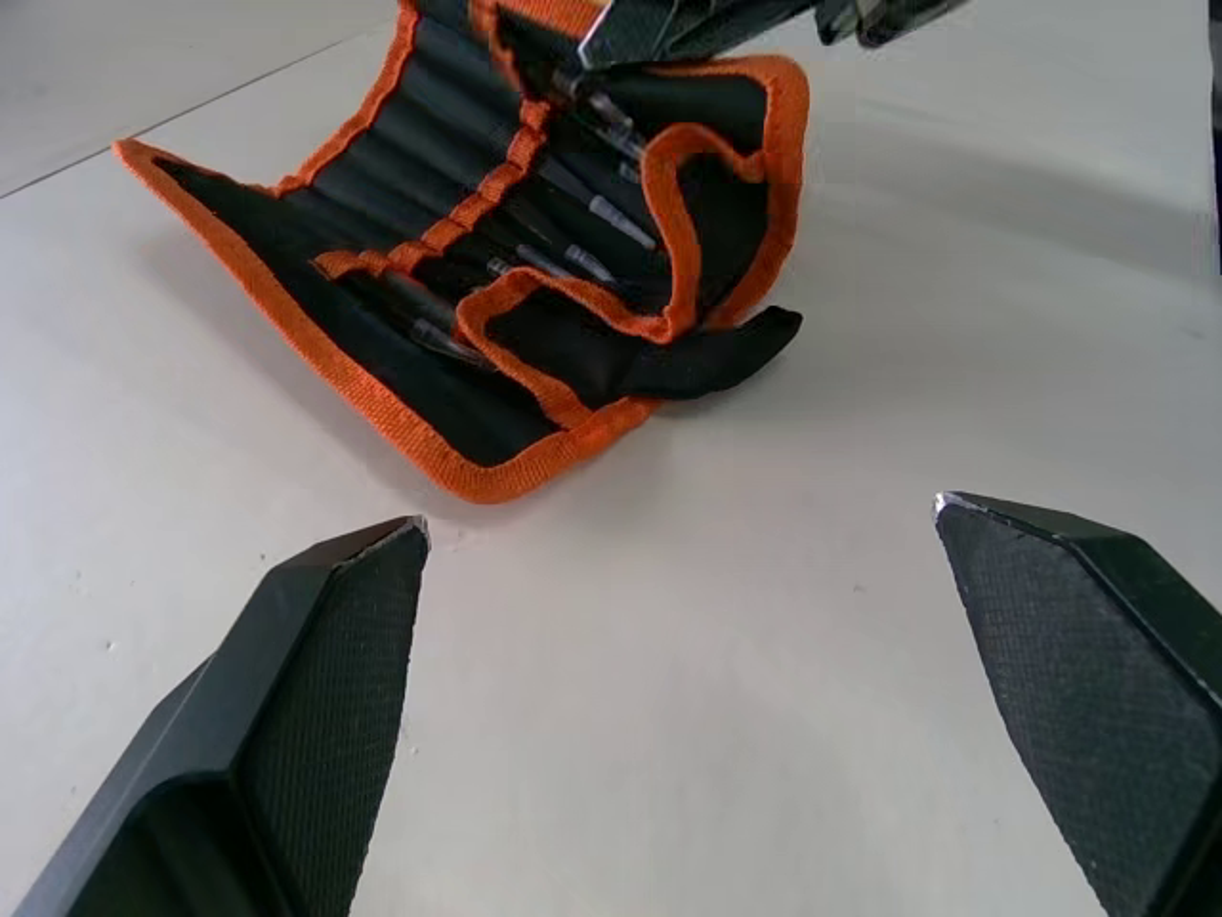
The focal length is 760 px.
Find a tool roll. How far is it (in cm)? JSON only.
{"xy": [527, 249], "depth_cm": 23.3}
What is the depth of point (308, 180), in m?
0.258
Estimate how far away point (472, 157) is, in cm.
24.9
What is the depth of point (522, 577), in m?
0.176
